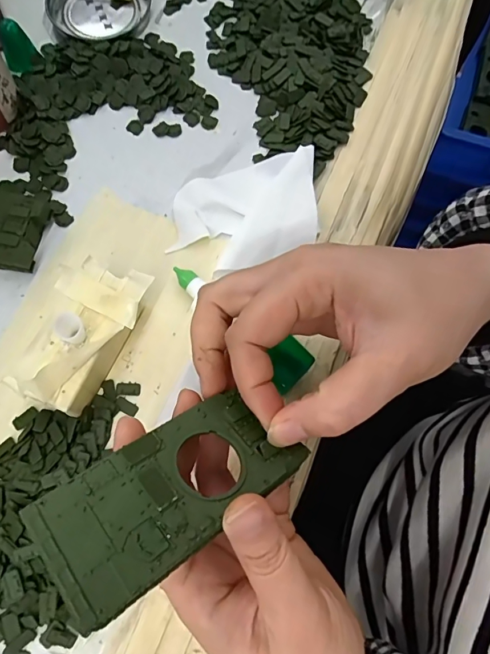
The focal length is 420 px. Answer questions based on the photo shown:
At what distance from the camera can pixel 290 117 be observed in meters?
0.31

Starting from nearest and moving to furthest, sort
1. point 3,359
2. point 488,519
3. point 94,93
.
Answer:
point 488,519 → point 3,359 → point 94,93

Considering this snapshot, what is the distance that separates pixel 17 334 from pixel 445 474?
0.28 m

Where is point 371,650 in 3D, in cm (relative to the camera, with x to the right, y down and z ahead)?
(6.8, 17.4, 22.5)

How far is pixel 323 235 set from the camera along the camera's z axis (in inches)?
11.16

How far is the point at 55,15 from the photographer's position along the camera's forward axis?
334 mm

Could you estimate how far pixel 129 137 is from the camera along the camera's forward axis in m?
0.30

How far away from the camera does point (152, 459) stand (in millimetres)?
157

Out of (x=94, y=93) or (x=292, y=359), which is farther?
(x=94, y=93)

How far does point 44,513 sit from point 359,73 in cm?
34.5

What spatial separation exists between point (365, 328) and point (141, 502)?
10.8 cm

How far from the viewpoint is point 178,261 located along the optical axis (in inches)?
10.76

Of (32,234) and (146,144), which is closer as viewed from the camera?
(32,234)

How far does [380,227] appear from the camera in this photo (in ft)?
0.96

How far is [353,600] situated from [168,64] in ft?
1.44

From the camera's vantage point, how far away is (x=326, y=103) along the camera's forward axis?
30.8 cm

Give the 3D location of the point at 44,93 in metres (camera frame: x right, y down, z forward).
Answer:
(-0.143, -0.166, 0.298)

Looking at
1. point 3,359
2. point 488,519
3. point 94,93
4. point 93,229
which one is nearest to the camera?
point 488,519

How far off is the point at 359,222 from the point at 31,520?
0.828ft

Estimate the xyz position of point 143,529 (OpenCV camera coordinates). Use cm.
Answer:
(-3.5, 7.0, 14.0)

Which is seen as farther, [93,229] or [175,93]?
[175,93]

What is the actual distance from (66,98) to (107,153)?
51 millimetres

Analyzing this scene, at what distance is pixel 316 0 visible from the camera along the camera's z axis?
1.124 feet
